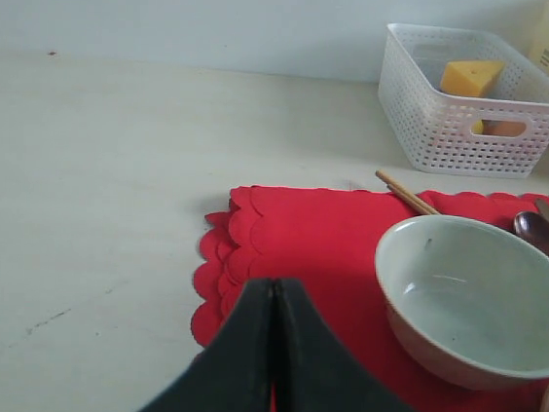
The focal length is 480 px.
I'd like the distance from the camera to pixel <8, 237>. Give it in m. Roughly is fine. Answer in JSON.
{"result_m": 0.37}
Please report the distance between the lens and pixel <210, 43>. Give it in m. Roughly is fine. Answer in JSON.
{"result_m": 0.63}
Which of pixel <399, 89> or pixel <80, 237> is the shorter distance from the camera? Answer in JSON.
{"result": "pixel <80, 237>"}
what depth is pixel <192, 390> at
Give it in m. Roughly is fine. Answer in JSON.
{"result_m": 0.07}
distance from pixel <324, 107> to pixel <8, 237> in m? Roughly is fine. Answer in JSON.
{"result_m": 0.38}
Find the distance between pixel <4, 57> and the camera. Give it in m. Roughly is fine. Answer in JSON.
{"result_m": 0.61}
